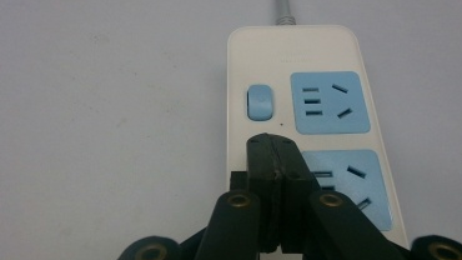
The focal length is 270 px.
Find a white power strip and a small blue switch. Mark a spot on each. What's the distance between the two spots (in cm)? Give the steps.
White power strip: pixel (300, 95), depth ≈ 13.0 cm
Small blue switch: pixel (260, 106), depth ≈ 12.6 cm
Difference across the image ≈ 2.0 cm
Depth difference = 13.0 − 12.6 = 0.4 cm
Straight-line distance = √(difference across the image² + depth difference²) = √(2.0² + 0.4²) = 2.0 cm
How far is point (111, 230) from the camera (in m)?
0.133
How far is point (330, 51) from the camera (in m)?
0.142
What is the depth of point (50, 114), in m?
0.160
